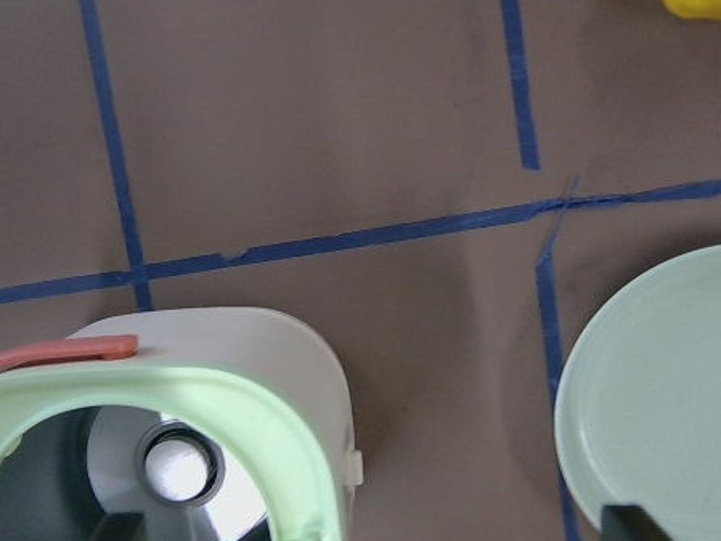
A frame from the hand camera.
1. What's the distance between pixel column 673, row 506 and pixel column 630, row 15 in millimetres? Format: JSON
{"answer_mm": 287}
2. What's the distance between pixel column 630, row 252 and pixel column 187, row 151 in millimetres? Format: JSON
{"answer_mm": 267}
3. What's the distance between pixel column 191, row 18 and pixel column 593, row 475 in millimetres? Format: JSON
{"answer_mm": 358}
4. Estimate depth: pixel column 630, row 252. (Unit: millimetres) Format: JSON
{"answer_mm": 436}
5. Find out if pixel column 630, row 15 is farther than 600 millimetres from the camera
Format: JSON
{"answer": false}
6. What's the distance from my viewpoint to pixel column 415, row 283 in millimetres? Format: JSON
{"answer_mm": 447}
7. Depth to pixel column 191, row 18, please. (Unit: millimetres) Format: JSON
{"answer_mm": 426}
